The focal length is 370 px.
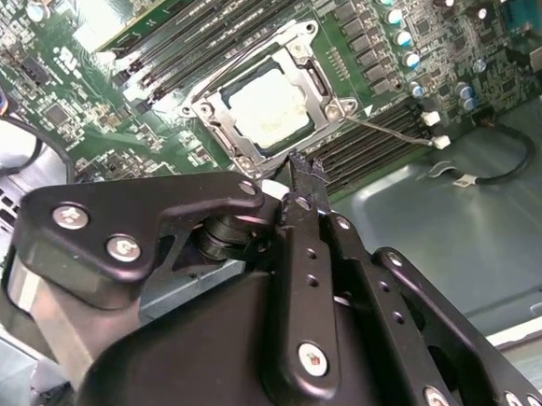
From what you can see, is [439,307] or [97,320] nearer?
[97,320]

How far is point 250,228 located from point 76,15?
18.7cm

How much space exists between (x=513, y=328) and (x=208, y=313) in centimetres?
13.6

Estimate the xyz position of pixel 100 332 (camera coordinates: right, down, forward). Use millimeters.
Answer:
(-30, 23, 64)

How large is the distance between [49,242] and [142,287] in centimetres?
1.8

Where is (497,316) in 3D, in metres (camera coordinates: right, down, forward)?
(0.100, 0.050, 0.162)

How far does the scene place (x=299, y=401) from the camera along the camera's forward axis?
2.27 inches

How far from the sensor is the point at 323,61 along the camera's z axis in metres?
0.228

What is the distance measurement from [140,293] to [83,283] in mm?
11

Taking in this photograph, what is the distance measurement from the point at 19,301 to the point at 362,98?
0.725ft

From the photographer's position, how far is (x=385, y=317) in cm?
8.1

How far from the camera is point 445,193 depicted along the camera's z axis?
0.772 feet

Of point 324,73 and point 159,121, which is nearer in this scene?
point 324,73

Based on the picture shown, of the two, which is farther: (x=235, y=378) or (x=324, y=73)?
(x=324, y=73)

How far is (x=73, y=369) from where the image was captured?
2.52 inches

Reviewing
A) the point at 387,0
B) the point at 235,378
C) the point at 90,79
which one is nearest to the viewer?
the point at 235,378

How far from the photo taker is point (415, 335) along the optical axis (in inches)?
3.17

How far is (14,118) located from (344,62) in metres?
0.214

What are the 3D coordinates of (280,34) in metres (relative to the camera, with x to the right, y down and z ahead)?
(0.006, -0.101, 0.218)

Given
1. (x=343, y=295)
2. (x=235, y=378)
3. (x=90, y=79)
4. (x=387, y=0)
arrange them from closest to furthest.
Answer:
(x=235, y=378), (x=343, y=295), (x=387, y=0), (x=90, y=79)

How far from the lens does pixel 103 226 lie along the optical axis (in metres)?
0.071

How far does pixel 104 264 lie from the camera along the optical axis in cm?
6.4

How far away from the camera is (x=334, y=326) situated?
73 mm
